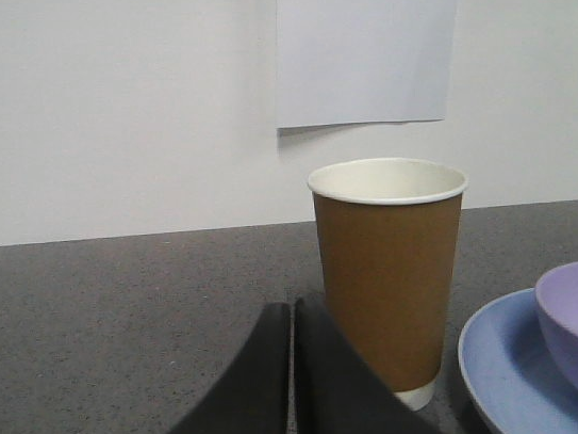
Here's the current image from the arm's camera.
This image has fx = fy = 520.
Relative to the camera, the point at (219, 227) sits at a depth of 24.8 in.
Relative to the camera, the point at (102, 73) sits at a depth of 22.2 in.
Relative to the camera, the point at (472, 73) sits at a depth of 23.9 in.
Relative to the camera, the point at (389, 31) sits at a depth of 22.6 in.
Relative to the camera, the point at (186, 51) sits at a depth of 22.2 in.
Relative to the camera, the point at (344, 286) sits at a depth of 11.1 in.
